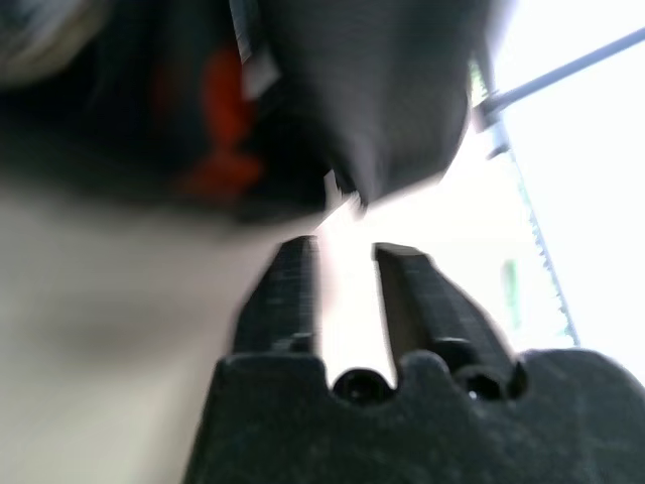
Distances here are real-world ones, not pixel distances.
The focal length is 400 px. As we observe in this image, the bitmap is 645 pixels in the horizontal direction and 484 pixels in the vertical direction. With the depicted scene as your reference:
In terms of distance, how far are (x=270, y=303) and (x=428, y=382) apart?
3.4 centimetres

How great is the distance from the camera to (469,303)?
0.078 meters

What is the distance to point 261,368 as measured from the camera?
61mm

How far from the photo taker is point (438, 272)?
3.39 inches

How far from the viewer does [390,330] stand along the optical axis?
3.62 inches

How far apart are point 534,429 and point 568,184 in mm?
833

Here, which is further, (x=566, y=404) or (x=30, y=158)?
(x=30, y=158)

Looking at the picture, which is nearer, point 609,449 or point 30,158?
point 609,449

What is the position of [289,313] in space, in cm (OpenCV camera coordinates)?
(-0.5, 1.4, 7.5)

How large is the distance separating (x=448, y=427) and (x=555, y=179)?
33.15 inches

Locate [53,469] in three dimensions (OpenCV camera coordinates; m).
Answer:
(-0.052, 0.045, 0.078)

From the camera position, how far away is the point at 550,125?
0.770 meters

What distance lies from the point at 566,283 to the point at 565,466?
81.0 centimetres

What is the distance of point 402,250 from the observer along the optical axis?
0.100 metres

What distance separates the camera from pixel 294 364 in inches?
2.43

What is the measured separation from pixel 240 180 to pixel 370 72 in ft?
0.179

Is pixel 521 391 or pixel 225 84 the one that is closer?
pixel 521 391

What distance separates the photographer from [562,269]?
2.414 ft

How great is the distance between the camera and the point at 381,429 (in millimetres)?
51

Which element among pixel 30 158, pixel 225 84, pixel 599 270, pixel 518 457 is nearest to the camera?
pixel 518 457

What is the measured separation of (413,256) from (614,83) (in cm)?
86.5

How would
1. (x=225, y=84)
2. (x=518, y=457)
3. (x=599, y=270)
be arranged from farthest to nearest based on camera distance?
(x=599, y=270), (x=225, y=84), (x=518, y=457)

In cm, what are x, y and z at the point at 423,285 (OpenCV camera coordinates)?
(2.2, 0.9, 8.2)
